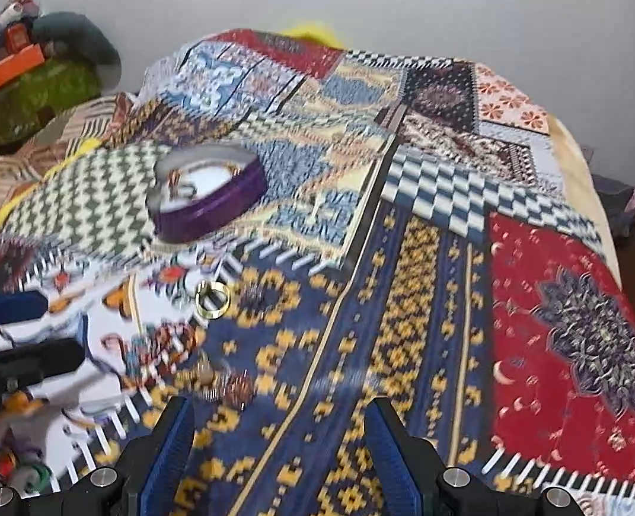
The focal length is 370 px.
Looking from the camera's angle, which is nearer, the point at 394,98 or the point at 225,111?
the point at 225,111

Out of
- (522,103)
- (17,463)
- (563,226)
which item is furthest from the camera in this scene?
(522,103)

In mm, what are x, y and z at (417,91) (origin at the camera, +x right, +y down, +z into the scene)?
(197, -325, 638)

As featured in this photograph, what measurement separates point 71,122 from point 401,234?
43.93 inches

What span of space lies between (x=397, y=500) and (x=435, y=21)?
145.3 cm

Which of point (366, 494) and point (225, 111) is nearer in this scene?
point (366, 494)

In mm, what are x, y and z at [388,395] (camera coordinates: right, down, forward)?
(31, 57, 144)

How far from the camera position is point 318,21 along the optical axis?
1.189m

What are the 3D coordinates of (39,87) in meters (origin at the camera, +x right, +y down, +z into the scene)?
(-1.105, -0.781, 1.080)

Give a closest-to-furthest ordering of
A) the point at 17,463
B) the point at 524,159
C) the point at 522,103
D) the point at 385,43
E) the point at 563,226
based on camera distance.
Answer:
the point at 17,463
the point at 563,226
the point at 524,159
the point at 522,103
the point at 385,43

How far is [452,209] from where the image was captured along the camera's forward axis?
10.42 inches

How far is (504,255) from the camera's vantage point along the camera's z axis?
241 mm

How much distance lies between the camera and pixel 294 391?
0.145m

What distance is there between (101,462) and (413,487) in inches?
4.50

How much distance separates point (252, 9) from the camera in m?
1.181

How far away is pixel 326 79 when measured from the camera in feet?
2.076

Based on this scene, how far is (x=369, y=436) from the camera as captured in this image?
0.344 ft

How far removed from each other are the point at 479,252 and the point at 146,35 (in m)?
1.670

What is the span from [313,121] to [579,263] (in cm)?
32.5

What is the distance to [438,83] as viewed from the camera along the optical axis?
636mm

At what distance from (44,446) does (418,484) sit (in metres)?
0.142

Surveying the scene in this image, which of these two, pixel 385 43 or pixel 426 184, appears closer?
pixel 426 184

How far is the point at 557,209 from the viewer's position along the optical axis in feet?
0.957
